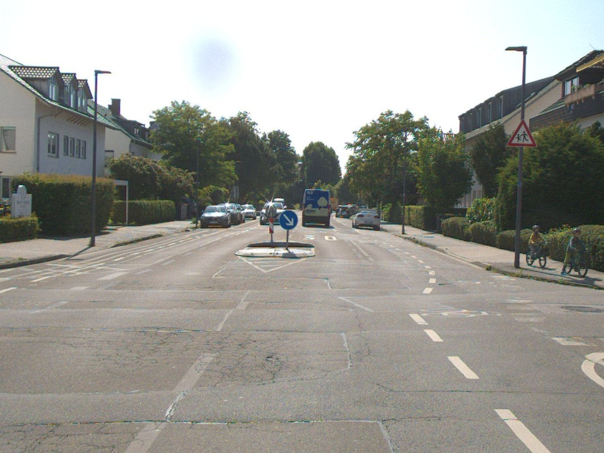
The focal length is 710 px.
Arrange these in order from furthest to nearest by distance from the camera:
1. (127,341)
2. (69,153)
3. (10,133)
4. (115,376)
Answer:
1. (69,153)
2. (10,133)
3. (127,341)
4. (115,376)

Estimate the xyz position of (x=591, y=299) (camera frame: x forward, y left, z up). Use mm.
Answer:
(12176, -5042, -1223)

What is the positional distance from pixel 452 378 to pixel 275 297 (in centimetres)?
587

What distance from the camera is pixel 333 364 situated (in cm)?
714

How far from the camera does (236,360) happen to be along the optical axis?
23.7 ft

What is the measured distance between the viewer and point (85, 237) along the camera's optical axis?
29.1 metres

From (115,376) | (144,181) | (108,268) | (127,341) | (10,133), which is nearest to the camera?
(115,376)

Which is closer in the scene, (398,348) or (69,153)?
(398,348)

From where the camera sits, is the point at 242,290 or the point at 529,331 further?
the point at 242,290

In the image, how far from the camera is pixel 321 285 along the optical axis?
1389 cm

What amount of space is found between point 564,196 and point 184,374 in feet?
72.9

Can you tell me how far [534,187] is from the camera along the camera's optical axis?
86.3 ft

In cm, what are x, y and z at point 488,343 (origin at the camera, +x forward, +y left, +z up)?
(806, -213, -127)

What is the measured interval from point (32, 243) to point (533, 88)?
37.0m

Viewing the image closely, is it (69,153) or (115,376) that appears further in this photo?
(69,153)

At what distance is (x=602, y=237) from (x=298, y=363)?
13.6 metres

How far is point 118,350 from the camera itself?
7693 mm

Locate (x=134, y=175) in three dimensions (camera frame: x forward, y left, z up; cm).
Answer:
(5615, 1292, 379)

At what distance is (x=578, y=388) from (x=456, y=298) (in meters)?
5.88

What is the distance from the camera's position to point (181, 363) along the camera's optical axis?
692 cm

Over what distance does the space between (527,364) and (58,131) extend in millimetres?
44530

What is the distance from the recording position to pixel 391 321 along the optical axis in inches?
378

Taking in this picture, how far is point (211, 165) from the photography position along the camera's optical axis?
6857 centimetres
